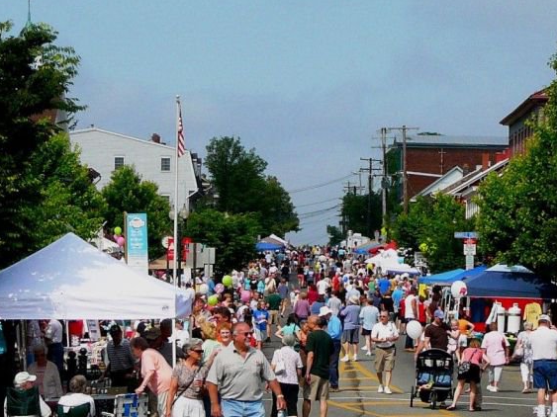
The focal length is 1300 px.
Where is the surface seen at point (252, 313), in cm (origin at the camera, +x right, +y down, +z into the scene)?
(-84, 343, 4240)

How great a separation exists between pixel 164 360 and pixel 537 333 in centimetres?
695

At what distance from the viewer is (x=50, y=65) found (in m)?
20.7

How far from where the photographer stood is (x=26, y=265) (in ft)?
63.6

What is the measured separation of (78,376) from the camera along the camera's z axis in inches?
721

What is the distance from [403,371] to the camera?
114 ft

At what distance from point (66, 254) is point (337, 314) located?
18854 millimetres

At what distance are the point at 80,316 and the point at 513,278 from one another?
22.2 metres

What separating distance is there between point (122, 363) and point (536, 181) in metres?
19.5

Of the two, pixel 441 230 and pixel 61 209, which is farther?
pixel 441 230

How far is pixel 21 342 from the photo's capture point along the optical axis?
28.5 m

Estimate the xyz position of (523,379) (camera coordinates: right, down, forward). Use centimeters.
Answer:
(558, 390, 2954)

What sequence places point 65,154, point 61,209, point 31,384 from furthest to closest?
point 65,154 > point 61,209 > point 31,384

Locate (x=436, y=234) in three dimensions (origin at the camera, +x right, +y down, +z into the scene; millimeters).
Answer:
(8251, 1366, 67844)

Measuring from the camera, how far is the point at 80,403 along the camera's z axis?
698 inches

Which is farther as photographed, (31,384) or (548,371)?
(548,371)

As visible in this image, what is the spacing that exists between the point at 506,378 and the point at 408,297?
444 inches

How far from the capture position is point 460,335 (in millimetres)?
31333

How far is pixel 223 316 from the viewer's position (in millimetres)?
20725

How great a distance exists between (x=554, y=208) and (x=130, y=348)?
61.5 ft

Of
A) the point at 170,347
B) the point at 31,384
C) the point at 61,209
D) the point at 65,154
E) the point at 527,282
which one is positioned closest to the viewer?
the point at 31,384

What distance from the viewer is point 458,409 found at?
24018 millimetres

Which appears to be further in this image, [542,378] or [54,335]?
[54,335]
